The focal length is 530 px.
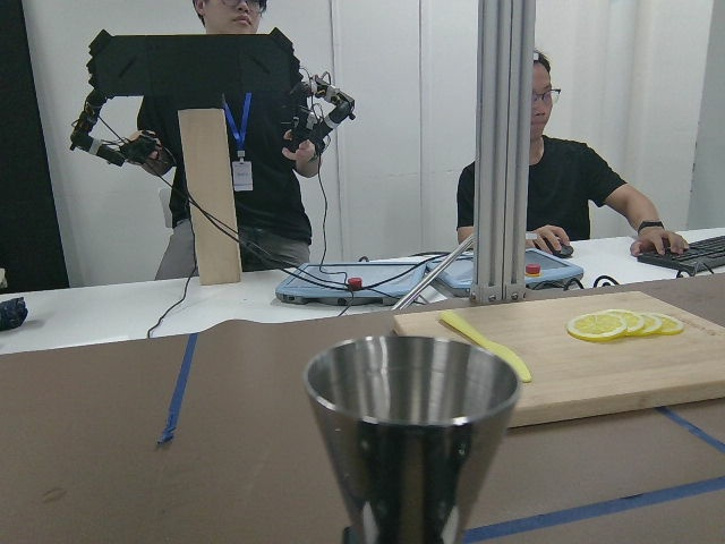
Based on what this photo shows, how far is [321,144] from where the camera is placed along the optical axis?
1300 mm

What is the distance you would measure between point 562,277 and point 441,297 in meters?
0.254

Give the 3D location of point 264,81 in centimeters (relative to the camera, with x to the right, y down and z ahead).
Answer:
(-21.6, -42.5, 115.3)

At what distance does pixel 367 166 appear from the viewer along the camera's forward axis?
2562mm

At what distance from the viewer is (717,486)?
341mm

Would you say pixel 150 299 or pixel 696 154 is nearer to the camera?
pixel 150 299

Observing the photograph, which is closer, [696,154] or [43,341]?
[43,341]

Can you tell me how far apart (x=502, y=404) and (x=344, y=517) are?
0.625 feet

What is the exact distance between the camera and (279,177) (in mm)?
1629

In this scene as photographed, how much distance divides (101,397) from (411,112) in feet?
7.500

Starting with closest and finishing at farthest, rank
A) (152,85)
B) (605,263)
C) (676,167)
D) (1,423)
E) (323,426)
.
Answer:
(323,426), (1,423), (152,85), (605,263), (676,167)

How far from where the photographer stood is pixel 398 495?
18.3 cm

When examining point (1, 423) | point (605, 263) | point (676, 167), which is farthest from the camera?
point (676, 167)

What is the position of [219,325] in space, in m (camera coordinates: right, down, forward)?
(-0.180, 0.064, 0.661)

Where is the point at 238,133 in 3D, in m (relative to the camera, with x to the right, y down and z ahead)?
(-0.364, -0.414, 1.539)

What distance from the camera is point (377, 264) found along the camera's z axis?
1.207m

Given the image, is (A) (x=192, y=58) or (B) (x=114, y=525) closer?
(B) (x=114, y=525)

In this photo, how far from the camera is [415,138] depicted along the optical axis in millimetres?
2581

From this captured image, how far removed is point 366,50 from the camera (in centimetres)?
243.0

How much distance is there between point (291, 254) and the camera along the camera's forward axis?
5.311 ft

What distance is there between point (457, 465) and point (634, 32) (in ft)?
9.141

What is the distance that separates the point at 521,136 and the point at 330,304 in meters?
0.527

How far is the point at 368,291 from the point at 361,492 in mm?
834
